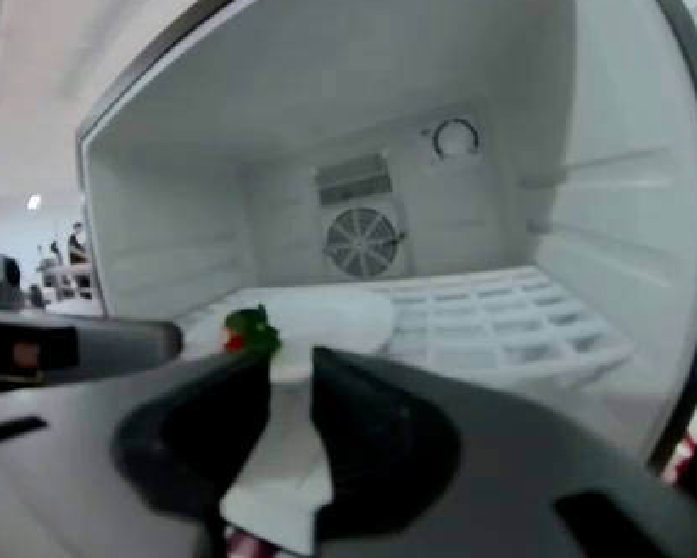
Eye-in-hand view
The distance from the camera to the spot at pixel x=263, y=234 is 0.335 metres.
Of the two, the spot at pixel x=304, y=126 and the spot at pixel x=414, y=27, the farther is the spot at pixel x=304, y=126.
The spot at pixel x=484, y=167 sits 0.240 metres from the camera.
Relative to the camera, the spot at pixel x=373, y=206 sits at a depth of 0.280 metres.
In camera coordinates, the spot at pixel x=295, y=9 has a depth of 0.078 metres.
The photo places the spot at pixel x=138, y=295 at a depth of 0.195 metres.
